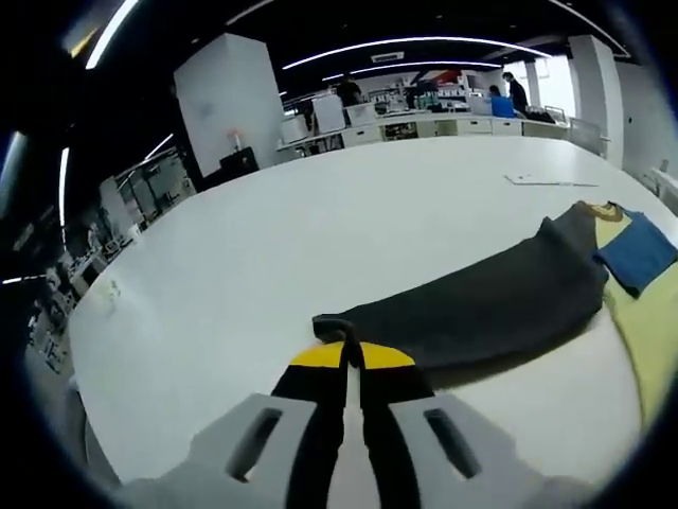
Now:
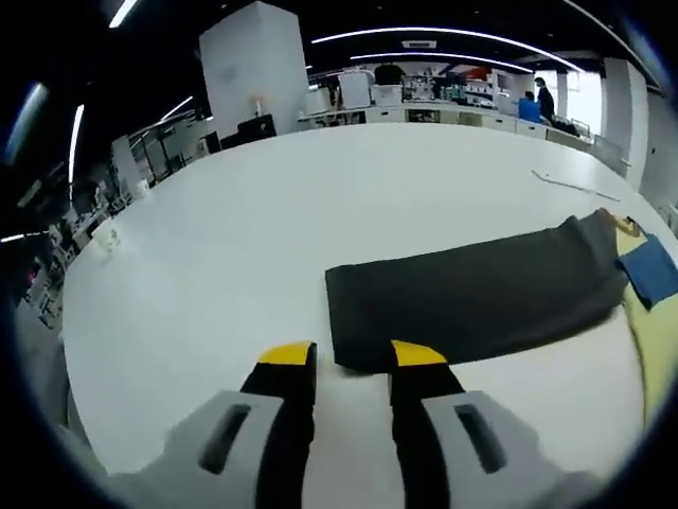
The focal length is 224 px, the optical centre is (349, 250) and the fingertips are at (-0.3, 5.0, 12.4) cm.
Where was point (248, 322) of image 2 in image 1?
[248, 358]
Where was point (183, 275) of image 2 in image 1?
[185, 321]
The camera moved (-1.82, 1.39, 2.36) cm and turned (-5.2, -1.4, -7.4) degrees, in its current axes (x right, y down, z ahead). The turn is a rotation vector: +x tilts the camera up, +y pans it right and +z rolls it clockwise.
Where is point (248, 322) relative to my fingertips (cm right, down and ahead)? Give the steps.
Match in image 1: (248, 358)
Lens distortion: too large to triangulate
Depth by eye ≈ 16.5 cm
Right of the camera ≈ -8.3 cm
Down from the camera ≈ 6.0 cm
Offset = (right, down, depth) - fingertips = (-8.3, 6.0, 16.5) - (-0.3, 5.0, 12.4) = (-8.0, 1.0, 4.1) cm
Is that point where the fingertips would close? no
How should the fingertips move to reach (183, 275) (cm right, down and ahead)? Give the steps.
Match in image 1: (185, 321)
Lens distortion: too large to triangulate
Depth by eye ≈ 22.7 cm
Right of the camera ≈ -21.0 cm
Down from the camera ≈ 3.1 cm
Offset = (right, down, depth) - fingertips = (-21.0, 3.1, 22.7) - (-0.3, 5.0, 12.4) = (-20.7, -1.9, 10.3) cm
Is that point where the fingertips would close? no
